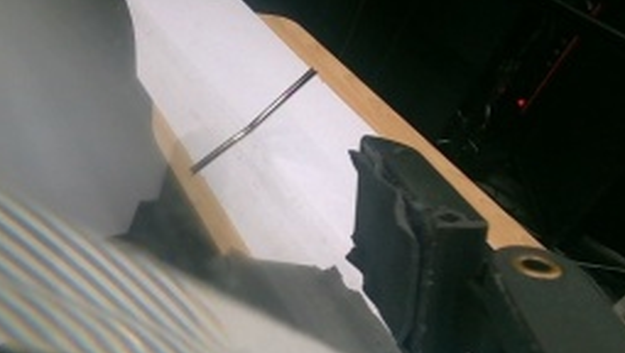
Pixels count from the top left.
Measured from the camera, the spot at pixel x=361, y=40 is 1.59 m away.
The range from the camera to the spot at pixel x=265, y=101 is 0.45 m.
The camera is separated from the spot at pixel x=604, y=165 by 1.62 m.
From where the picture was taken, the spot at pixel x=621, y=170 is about 1.57 m away.
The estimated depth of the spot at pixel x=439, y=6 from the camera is 1.56 m.
